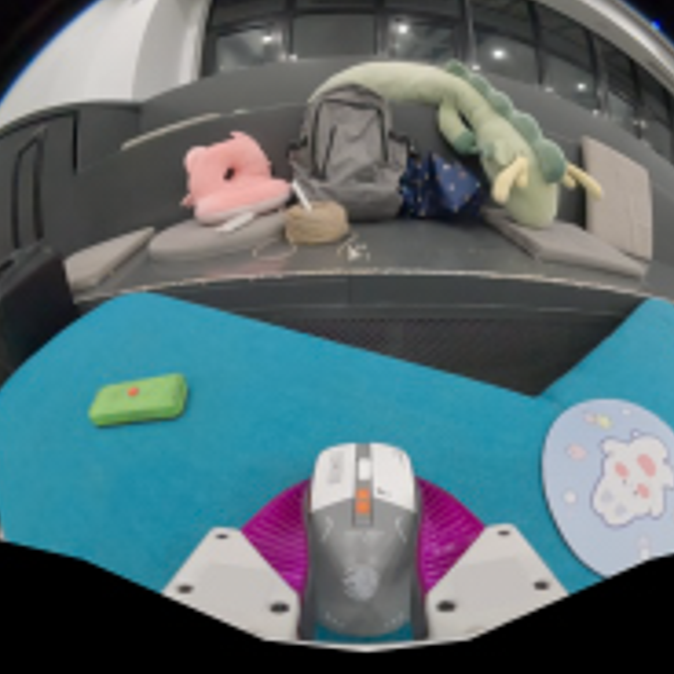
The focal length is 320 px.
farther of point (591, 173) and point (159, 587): Point (591, 173).
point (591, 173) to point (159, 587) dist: 1500 millimeters.
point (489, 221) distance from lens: 909 millimeters.
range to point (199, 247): 662 millimeters.
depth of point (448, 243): 701 millimeters.
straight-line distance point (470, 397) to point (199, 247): 641 millimeters.
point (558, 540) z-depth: 139 millimeters.
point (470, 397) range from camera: 269 millimeters.
